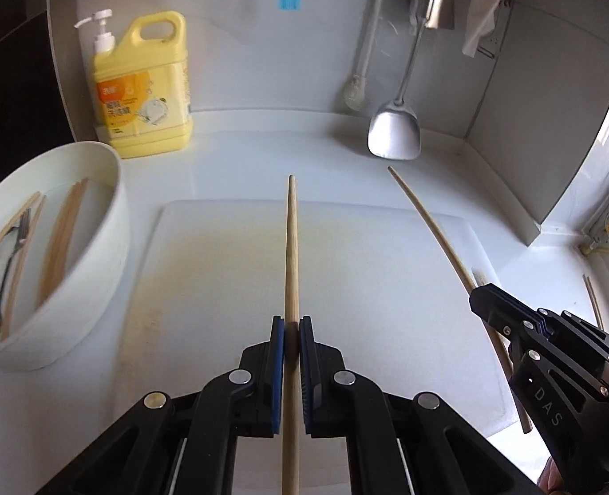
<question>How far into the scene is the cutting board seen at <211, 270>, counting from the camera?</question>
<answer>22.9 cm</answer>
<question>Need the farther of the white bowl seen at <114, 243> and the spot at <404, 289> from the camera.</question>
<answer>the spot at <404, 289></answer>
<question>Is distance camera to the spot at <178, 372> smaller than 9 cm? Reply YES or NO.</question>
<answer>NO</answer>
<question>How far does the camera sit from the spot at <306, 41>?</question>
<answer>33.0 cm</answer>
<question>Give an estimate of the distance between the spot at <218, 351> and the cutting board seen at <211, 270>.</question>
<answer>7.5 cm</answer>
